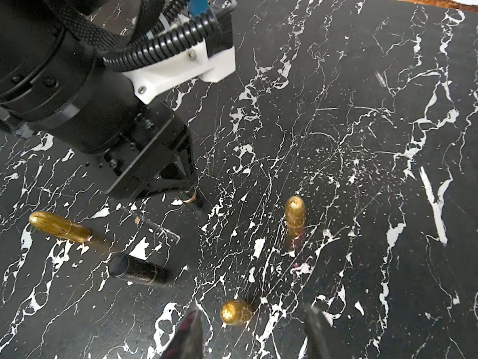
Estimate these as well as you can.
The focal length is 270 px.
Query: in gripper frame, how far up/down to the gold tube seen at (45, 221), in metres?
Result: 0.080 m down
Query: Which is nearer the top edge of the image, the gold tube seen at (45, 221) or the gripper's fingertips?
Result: The gold tube seen at (45, 221)
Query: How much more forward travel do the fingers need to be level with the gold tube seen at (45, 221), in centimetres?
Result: Approximately 15.8 cm
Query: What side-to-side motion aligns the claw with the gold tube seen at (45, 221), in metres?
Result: 0.214 m left
